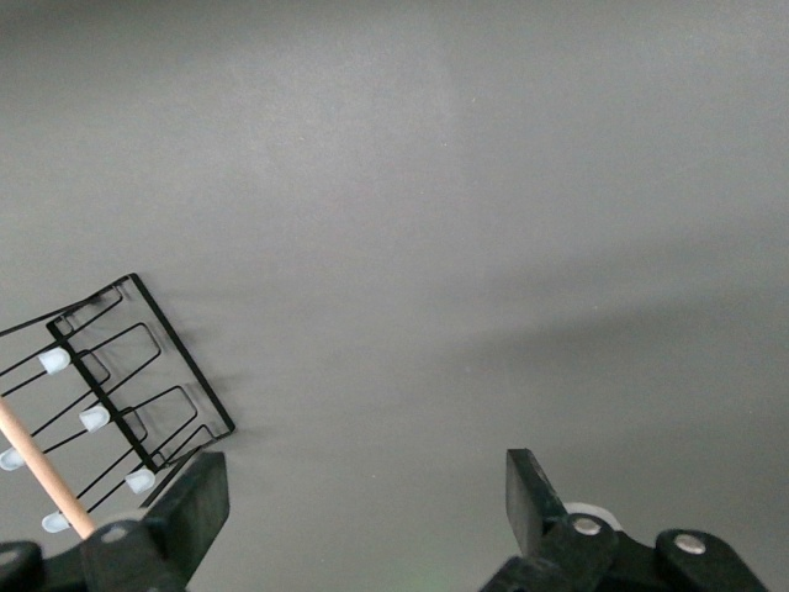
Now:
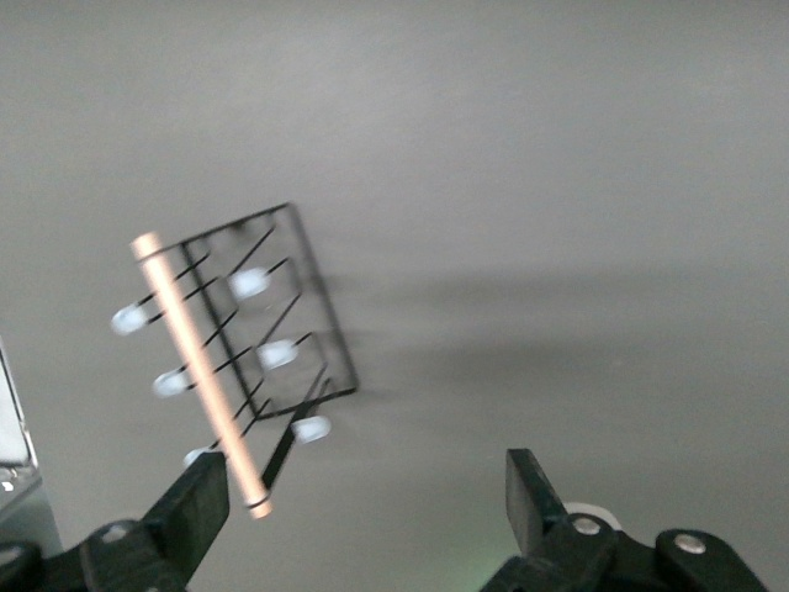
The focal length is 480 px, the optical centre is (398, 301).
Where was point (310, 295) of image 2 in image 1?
[170, 352]
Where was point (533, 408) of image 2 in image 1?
[399, 423]
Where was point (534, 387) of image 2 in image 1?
[394, 403]
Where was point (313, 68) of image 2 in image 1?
[121, 151]
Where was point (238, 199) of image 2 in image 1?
[88, 277]
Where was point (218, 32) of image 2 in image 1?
[34, 136]
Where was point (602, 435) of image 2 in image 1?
[472, 439]
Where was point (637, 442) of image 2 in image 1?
[508, 439]
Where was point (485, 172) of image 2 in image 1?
[293, 213]
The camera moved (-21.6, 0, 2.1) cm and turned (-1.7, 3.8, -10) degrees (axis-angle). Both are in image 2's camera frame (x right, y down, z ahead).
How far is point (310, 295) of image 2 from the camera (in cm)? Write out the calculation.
Match in image 1: (170, 352)
Lens distortion: small
With the camera's turn undone = (170, 352) rotated by (1.7, -3.8, 10) degrees = (126, 295)
Parallax in x = 126 - 310 = -184 px
Pixels from centre = 126 - 398 = -272 px
Depth = (focal length · move right - pixels from centre · move ahead) / parallax = (480 · (-21.6) - (-272) · 2.1) / (-184) = (-10368 - (-571.2)) / (-184) = -9796.8 / (-184) = 53.2 cm
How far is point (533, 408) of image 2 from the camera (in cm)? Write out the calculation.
Match in image 1: (399, 423)
Lens distortion: small
With the camera's turn undone = (399, 423) rotated by (1.7, -3.8, 10) degrees = (347, 404)
Parallax in x = 347 - 533 = -186 px
Pixels from centre = 347 - 398 = -51 px
Depth = (focal length · move right - pixels from centre · move ahead) / parallax = (480 · (-21.6) - (-51) · 2.1) / (-186) = (-10368 - (-107.1)) / (-186) = -10260.9 / (-186) = 55.2 cm
